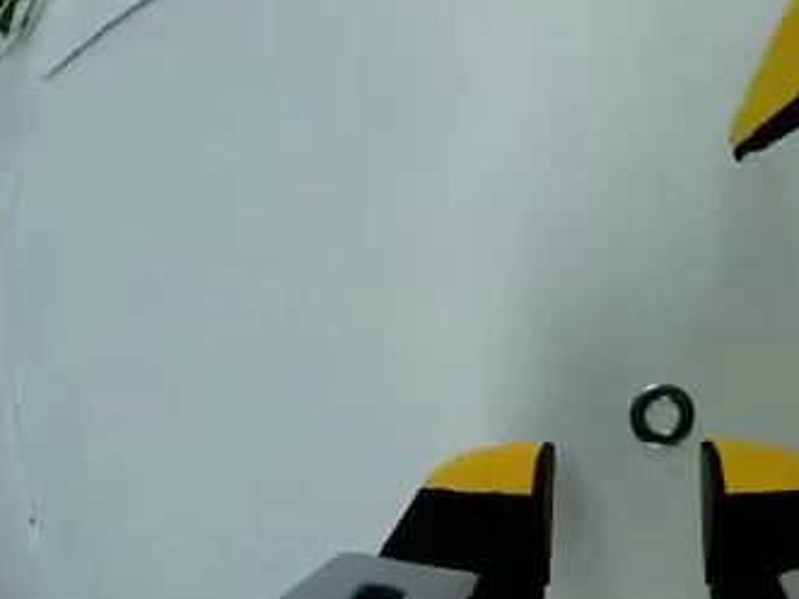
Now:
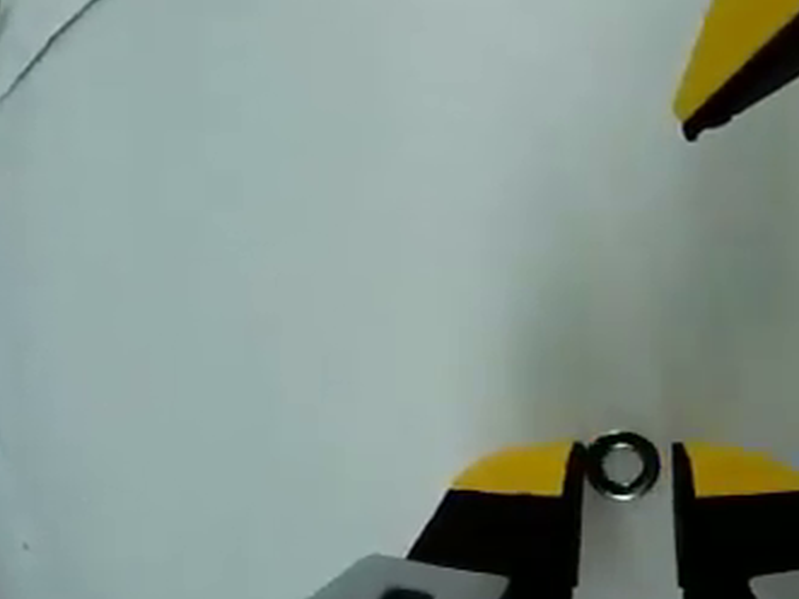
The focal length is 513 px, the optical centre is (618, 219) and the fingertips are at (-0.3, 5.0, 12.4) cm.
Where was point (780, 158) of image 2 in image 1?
[798, 174]
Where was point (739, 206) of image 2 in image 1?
[761, 213]
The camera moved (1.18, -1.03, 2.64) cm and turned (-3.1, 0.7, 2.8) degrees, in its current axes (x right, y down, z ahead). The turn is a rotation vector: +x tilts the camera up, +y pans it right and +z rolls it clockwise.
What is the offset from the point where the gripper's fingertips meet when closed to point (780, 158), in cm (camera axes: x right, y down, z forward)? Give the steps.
Match in image 1: (798, 174)
Lens distortion: small
With the camera's turn undone = (798, 174) rotated by (3.1, -0.7, -2.8) degrees = (789, 137)
Shift in y = 137 - 158 = -21 px
Pixels from centre = 137 - 219 = -82 px
Depth = (focal length × move down - pixels from centre × move ahead) / shift = (513 × (-1.03) - (-82) × 2.64) / (-21) = (-528.39 - (-216.48)) / (-21) = -311.91 / (-21) = 14.9 cm
Right of the camera ≈ 4.9 cm
Down from the camera ≈ -1.9 cm
From the fingertips = (right, down, depth) - fingertips = (4.9, -1.9, 14.9) - (-0.3, 5.0, 12.4) = (5.2, -6.9, 2.5) cm
Would closing now pinch that exact spot? no
